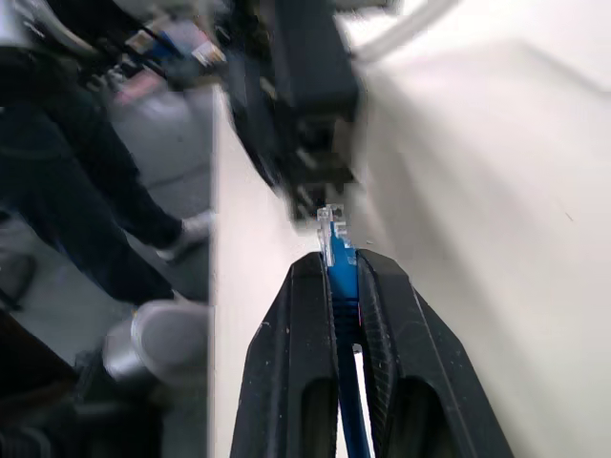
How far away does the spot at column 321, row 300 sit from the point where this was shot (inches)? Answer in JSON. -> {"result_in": 2.8}
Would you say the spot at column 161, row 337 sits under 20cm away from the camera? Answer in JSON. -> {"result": false}
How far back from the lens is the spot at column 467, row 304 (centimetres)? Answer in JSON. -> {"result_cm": 15.0}
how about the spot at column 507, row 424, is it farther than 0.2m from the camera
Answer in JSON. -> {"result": false}
